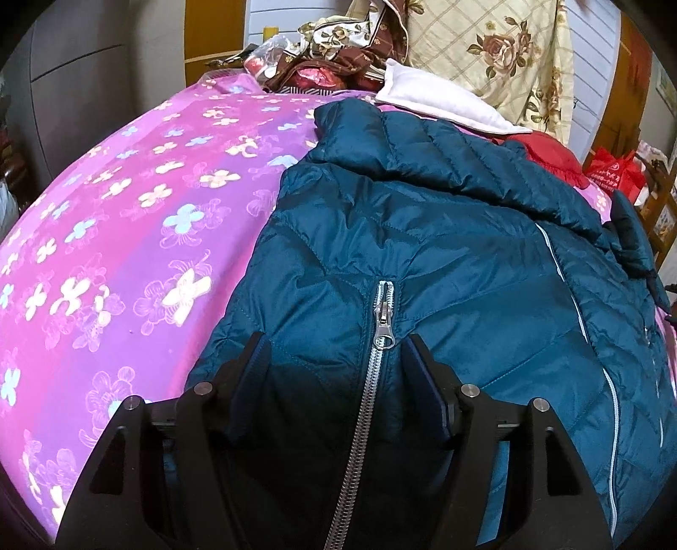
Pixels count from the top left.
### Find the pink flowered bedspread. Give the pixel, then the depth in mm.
(127, 236), 173 mm

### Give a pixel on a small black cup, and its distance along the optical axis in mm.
I can't tell, because I don't see any small black cup.

